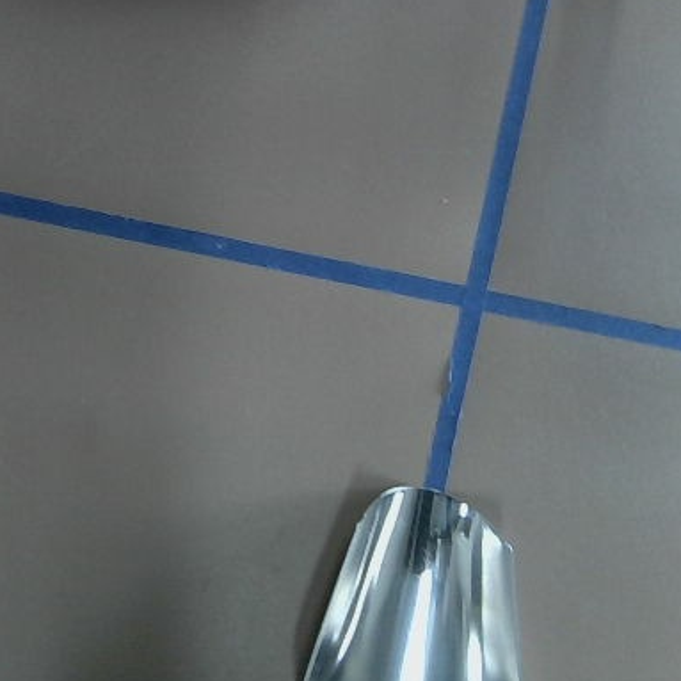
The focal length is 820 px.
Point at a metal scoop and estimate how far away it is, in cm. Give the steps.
Position in the image: (420, 619)
Opposite edges: (335, 589), (512, 589)
Size in the image = 512 - 335 = 177 px
True size ≈ 8.0 cm
Depth = focal length · true size / size in the image = 820 · 8.0 / 177 = 37.1 cm
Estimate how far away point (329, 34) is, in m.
0.374
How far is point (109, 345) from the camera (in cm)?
36.8
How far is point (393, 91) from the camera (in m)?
0.376
